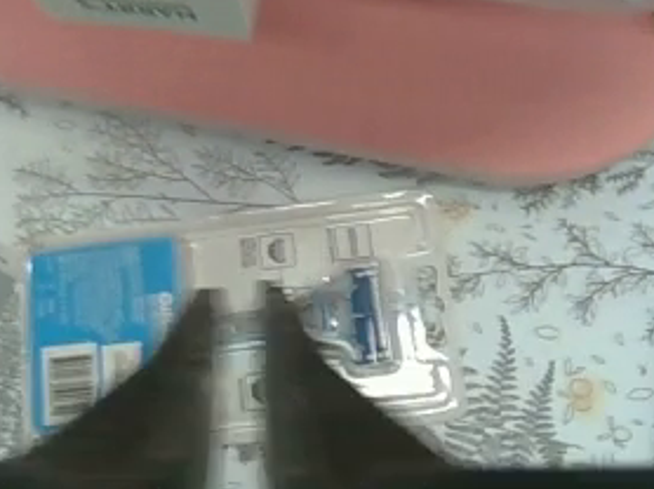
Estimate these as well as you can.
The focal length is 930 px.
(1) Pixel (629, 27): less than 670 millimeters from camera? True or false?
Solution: true
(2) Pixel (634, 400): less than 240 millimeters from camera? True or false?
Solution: false
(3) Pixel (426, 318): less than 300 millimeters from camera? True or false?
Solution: false
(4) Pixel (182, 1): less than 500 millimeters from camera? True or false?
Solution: true
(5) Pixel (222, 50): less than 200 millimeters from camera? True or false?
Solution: false
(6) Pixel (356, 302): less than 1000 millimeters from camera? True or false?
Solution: true
